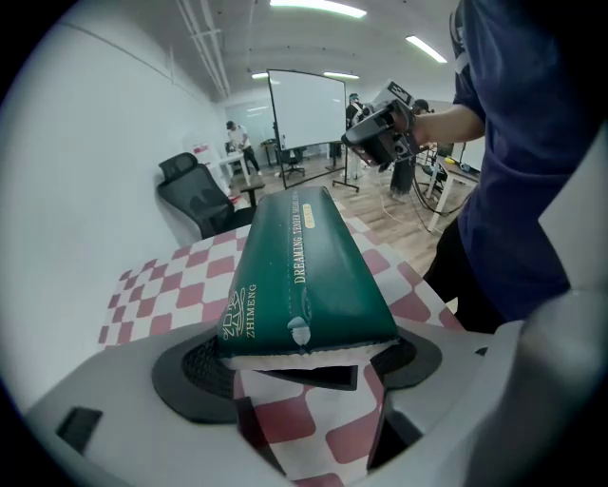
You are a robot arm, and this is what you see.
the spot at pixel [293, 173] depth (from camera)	3.27 metres
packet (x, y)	[304, 271]
